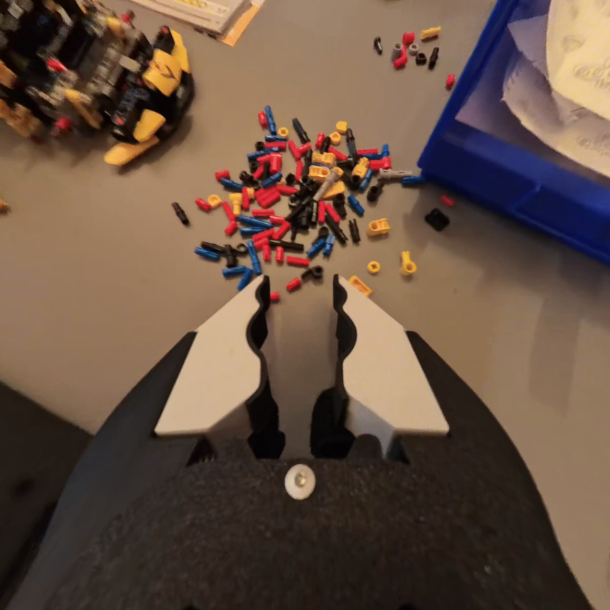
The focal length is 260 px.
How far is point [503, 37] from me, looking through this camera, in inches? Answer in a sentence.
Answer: The estimated depth of point [503, 37] from the camera is 6 in.
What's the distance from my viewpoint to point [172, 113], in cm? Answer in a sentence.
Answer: The camera is separated from point [172, 113] by 19 cm.
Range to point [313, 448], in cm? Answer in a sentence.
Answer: The camera sees point [313, 448] at a depth of 15 cm.
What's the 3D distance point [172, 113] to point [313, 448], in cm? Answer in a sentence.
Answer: distance from point [172, 113] to point [313, 448] is roughly 25 cm
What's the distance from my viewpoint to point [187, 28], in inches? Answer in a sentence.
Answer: The z-distance from the camera to point [187, 28] is 8 in.
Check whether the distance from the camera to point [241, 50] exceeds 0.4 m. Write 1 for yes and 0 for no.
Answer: 0
